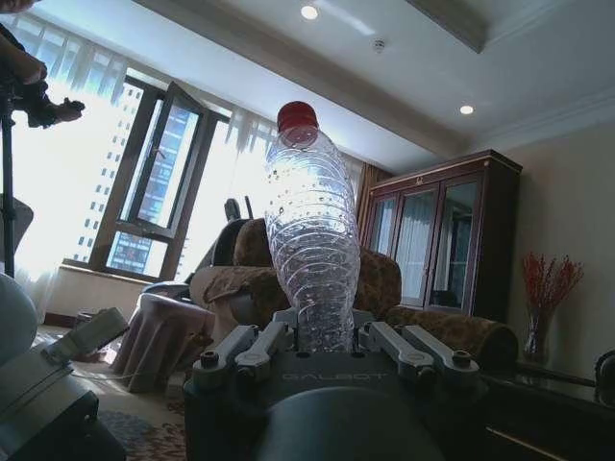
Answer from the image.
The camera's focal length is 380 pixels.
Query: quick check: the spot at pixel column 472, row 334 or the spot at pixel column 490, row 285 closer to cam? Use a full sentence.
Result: Comparing the spot at pixel column 472, row 334 and the spot at pixel column 490, row 285, the smaller distance from the camera belongs to the spot at pixel column 472, row 334.
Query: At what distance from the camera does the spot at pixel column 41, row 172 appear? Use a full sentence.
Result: The distance from the camera to the spot at pixel column 41, row 172 is 301 cm.
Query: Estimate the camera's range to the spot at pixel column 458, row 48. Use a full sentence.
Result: From where the picture was taken, the spot at pixel column 458, row 48 is about 254 cm away.
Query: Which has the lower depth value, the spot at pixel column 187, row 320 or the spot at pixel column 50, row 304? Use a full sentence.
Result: Checking the spot at pixel column 187, row 320 against the spot at pixel column 50, row 304, the one with less depth is the spot at pixel column 187, row 320.
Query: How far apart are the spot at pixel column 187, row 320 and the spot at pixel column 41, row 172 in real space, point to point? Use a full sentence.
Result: distance from the spot at pixel column 187, row 320 to the spot at pixel column 41, row 172 is roughly 210 cm
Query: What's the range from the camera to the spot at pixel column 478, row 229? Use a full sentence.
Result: Looking through the camera, the spot at pixel column 478, row 229 is about 284 cm away.
